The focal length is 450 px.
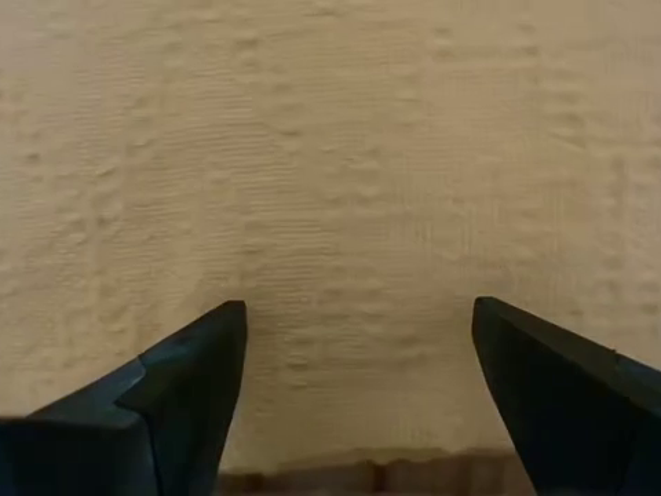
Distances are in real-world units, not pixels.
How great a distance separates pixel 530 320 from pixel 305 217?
0.187ft

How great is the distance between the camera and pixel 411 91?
113 mm

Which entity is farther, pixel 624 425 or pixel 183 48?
pixel 183 48

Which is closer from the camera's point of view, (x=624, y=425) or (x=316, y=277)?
(x=624, y=425)

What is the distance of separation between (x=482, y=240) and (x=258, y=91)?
2.69 inches

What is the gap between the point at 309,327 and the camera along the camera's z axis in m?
0.115

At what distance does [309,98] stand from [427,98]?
0.098 feet

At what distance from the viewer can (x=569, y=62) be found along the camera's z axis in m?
0.113

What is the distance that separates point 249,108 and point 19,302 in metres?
0.079

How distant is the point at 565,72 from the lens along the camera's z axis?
0.113m

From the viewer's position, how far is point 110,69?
0.371ft

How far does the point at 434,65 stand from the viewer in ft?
0.370

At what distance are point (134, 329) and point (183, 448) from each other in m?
0.056

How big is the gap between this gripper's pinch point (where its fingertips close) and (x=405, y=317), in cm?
1.3

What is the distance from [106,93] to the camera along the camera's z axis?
11.3cm

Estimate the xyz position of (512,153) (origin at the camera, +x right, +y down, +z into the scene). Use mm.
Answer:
(46, -24, 114)

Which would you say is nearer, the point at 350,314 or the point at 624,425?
the point at 624,425

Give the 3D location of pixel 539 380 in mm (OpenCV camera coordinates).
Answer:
(38, 24, 81)

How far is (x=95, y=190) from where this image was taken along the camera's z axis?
0.375 feet

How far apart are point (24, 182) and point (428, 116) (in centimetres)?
10.6

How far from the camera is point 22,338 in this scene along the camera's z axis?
0.380 feet

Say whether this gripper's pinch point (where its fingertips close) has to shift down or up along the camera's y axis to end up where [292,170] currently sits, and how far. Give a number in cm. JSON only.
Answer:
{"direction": "up", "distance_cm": 3.9}

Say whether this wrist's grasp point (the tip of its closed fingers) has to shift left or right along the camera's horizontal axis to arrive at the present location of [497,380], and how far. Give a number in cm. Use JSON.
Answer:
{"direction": "right", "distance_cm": 2.7}

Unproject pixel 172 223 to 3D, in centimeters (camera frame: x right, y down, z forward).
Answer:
(-4.1, -0.6, 11.5)

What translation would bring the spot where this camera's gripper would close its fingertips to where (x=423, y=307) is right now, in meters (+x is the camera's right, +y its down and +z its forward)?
(0.016, -0.004, 0.006)
